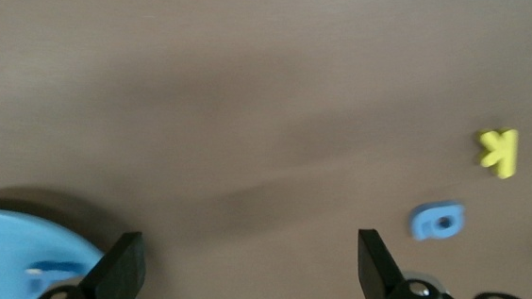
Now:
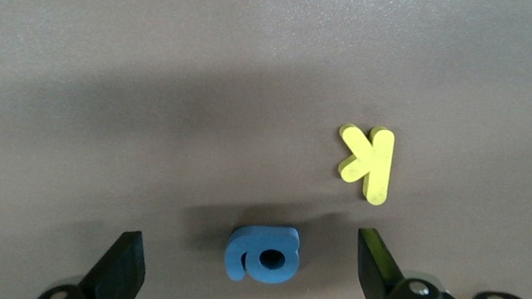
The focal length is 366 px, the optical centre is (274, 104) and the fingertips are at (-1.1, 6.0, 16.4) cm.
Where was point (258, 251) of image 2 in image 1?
[434, 219]
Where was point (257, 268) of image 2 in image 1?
[436, 229]
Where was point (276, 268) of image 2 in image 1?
[448, 227]
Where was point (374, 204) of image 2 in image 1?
[505, 177]
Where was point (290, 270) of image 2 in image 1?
[457, 227]
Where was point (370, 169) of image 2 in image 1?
[503, 156]
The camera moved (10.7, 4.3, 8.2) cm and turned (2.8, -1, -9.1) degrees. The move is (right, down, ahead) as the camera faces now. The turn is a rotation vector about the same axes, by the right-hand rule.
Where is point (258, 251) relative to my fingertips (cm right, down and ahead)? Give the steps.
Same point in image 1: (434, 219)
Lens distortion: small
Without the rotation = (434, 219) rotated by (-2.8, 1, 9.1) degrees = (422, 265)
Parallax in x = 422 - 258 = 164 px
Pixels from centre = 422 - 274 = 148 px
Depth = (focal length × move right - pixels from centre × move ahead) / parallax = (366 × 10.7 - 148 × 8.2) / 164 = (3916.2 - 1213.6) / 164 = 2702.6 / 164 = 16.5 cm
Right of the camera = (x - centre x) × depth / focal length = (258 - 274) × 16.5 / 366 = -0.7 cm
Down from the camera = (y - centre y) × depth / focal length = (251 - 104) × 16.5 / 366 = 6.6 cm
From the fingertips = (right, down, depth) - fingertips = (-0.7, 6.6, 16.5) - (-1.1, 6.0, 16.4) = (0.4, 0.6, 0.1) cm
Between the fingers? yes
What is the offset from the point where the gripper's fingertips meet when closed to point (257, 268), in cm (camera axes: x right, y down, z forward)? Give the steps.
Same point in image 1: (436, 229)
Lens distortion: small
Without the rotation = (436, 229) rotated by (-2.8, 1, 9.1) degrees = (423, 276)
Parallax in x = 423 - 257 = 166 px
Pixels from centre = 423 - 274 = 149 px
Depth = (focal length × move right - pixels from centre × move ahead) / parallax = (366 × 10.7 - 149 × 8.2) / 166 = (3916.2 - 1221.8) / 166 = 2694.4 / 166 = 16.2 cm
Right of the camera = (x - centre x) × depth / focal length = (257 - 274) × 16.2 / 366 = -0.8 cm
Down from the camera = (y - centre y) × depth / focal length = (268 - 104) × 16.2 / 366 = 7.3 cm
From the fingertips = (right, down, depth) - fingertips = (-0.8, 7.3, 16.2) - (-1.1, 6.0, 16.4) = (0.3, 1.3, -0.2) cm
Between the fingers? maybe
